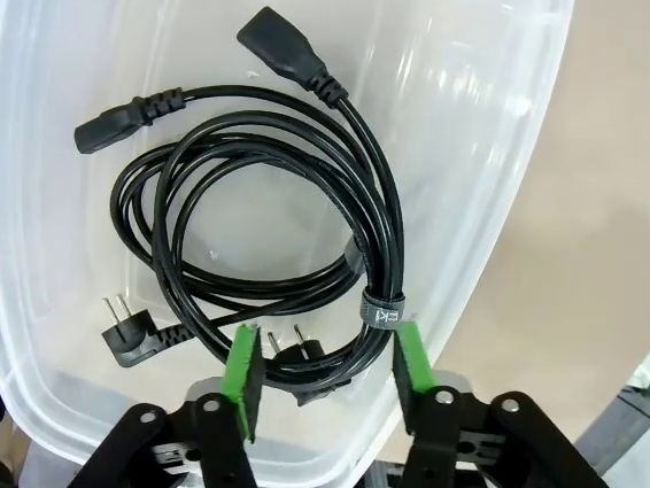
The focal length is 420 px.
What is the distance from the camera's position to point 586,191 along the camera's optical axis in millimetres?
261

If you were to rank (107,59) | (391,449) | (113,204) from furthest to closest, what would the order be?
(391,449)
(113,204)
(107,59)

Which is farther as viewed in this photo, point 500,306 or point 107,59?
point 500,306

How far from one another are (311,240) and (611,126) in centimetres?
22.8

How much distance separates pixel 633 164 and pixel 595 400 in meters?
0.272

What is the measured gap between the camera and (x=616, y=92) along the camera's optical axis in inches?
9.01

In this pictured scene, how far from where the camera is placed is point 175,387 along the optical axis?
269mm

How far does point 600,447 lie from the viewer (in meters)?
2.186

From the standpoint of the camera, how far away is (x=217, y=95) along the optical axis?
0.669ft

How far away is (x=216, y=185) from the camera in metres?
0.236

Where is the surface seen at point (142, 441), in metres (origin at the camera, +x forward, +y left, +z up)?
(0.088, 0.045, -0.049)

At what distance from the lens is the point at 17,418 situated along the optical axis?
6.98 inches

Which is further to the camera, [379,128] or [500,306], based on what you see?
[500,306]

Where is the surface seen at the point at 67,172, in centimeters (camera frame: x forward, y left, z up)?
(19.8, 14.3, 3.9)

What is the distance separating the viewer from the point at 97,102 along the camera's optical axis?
0.196 metres

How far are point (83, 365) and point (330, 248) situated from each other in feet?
0.591

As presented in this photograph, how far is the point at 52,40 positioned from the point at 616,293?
43.8cm

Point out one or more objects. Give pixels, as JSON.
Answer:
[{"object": "coiled power cable", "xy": [272, 222]}]
